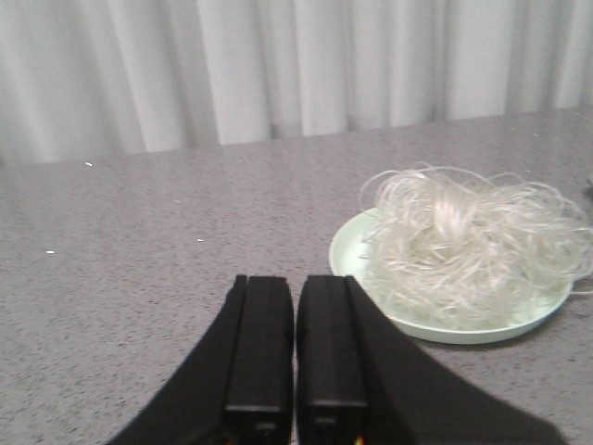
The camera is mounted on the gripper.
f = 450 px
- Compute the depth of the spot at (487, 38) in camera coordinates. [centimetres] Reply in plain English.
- The z-distance from the camera to the spot at (487, 38) is 67.2 centimetres.
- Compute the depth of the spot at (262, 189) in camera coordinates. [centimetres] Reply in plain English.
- The z-distance from the camera to the spot at (262, 189) is 56.2 centimetres.
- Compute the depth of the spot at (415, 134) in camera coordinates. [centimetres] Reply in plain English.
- The z-distance from the camera to the spot at (415, 134) is 68.3 centimetres.
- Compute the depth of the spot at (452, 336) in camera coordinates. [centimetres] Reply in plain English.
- The z-distance from the camera to the spot at (452, 336) is 30.0 centimetres.
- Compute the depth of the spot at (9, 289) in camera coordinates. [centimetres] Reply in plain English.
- The z-distance from the camera to the spot at (9, 289) is 42.4 centimetres.
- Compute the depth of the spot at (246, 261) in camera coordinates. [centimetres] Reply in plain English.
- The z-distance from the camera to the spot at (246, 261) is 42.6 centimetres.
